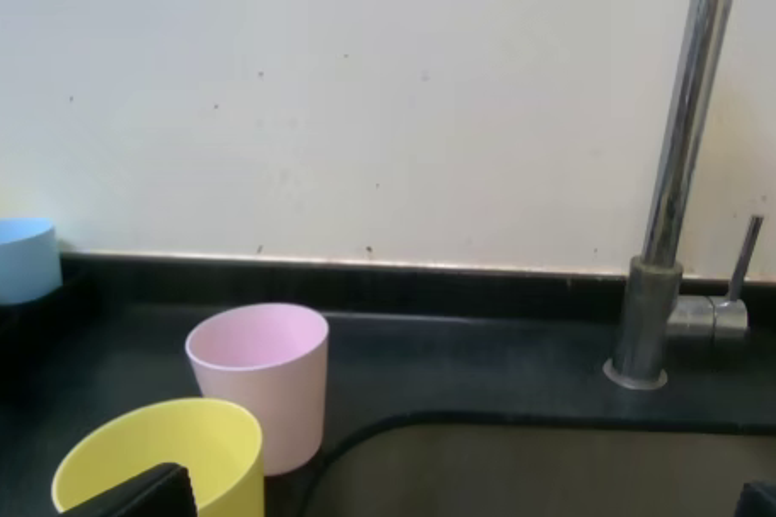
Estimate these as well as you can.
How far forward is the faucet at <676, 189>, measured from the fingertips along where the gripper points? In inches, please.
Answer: 11.3 inches.
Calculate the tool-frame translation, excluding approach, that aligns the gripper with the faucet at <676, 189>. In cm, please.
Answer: 13.0 centimeters right, then 2.8 centimeters down.
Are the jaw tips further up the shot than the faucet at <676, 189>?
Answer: No.
